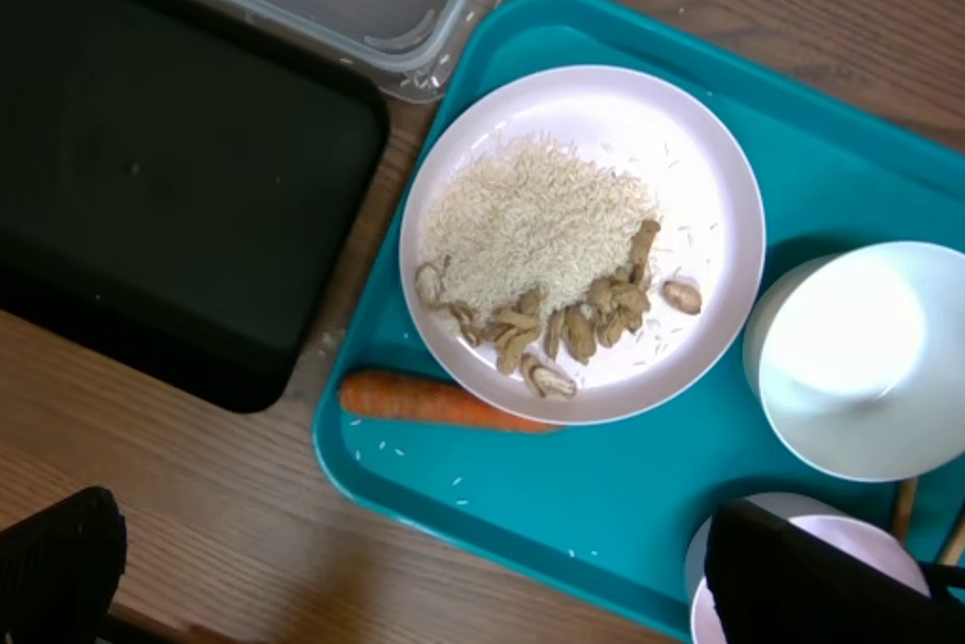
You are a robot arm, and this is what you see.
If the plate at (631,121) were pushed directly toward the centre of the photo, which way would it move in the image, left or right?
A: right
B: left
B
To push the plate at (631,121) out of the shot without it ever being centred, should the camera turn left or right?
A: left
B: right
A
